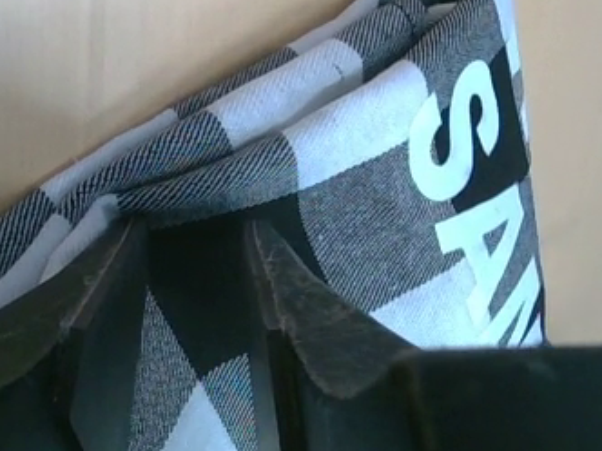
Estimate the true distance between the white lettering located at (x=477, y=236) and the spot at pixel (x=196, y=433). Reply in plain English.
=> About 0.088 m, straight-line.
Estimate the true distance between the spot at pixel (x=481, y=38) and the spot at pixel (x=97, y=187). Reply in plain English.
=> About 0.100 m, straight-line.
Estimate the true distance between the spot at pixel (x=354, y=243) and the spot at pixel (x=305, y=200). Reply in plain English.
=> About 0.018 m, straight-line.
Estimate the true distance between the spot at pixel (x=20, y=136) and the spot at pixel (x=97, y=191). Reply in plain English.
=> About 0.018 m, straight-line.
The white lettering located at (x=477, y=236) is how far from the camera? Reply in plain English.
=> It's roughly 0.189 m from the lens.
Depth estimate for the spot at pixel (x=196, y=433), please. Reply in plain English.
=> Roughly 0.148 m.
Which has more distance from the camera: the spot at pixel (x=305, y=200) or the spot at pixel (x=20, y=136)? Reply in plain English.
=> That's the spot at pixel (x=305, y=200).
